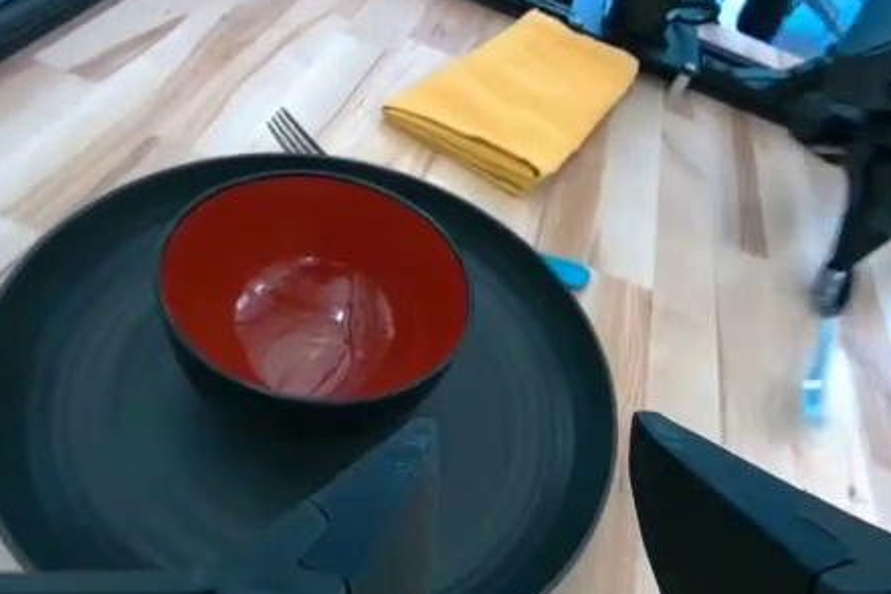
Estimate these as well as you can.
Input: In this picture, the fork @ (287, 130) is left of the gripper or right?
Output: For the fork @ (287, 130), it's left.
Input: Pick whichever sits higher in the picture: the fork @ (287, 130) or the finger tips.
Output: In the picture, the fork @ (287, 130) appears higher than the finger tips.
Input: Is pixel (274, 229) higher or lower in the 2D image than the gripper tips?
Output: In the 2D image, pixel (274, 229) appears higher than the gripper tips.
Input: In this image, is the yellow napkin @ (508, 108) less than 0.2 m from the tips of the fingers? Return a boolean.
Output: false
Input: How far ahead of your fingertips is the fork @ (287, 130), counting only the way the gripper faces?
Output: The fork @ (287, 130) is 287 mm ahead.
